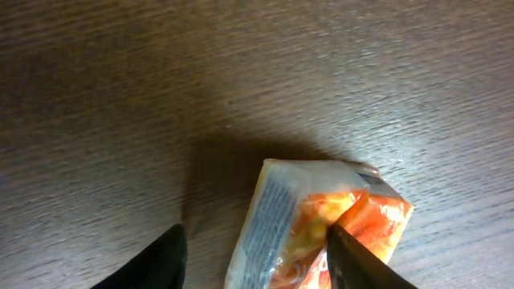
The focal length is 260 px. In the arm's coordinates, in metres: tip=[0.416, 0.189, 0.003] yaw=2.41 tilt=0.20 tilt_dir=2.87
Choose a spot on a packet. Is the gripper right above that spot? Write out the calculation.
Packet: at (313, 193)
Going straight down, the gripper lands at: (254, 239)
Error right in the picture ~ 0.015 m
Error up in the picture ~ 0.025 m
Picture right, in the arm's axes = (cos(yaw), sin(yaw)) = (cos(2.41), sin(2.41)) = (-0.744, 0.668)
Picture up, in the arm's axes = (-sin(yaw), cos(yaw)) = (-0.668, -0.744)
Move = error right * picture right + error up * picture up = 0.015 * (-0.744, 0.668) + 0.025 * (-0.668, -0.744) = (-0.028, -0.009) m
Goal = tip + move = (0.416, 0.189) + (-0.028, -0.009) = (0.388, 0.180) m
Distance to move = sqrt((-0.028)**2 + (-0.009)**2) = 0.029 m
Lined up (within 0.02 m)? 0.029 >= 0.02, so no
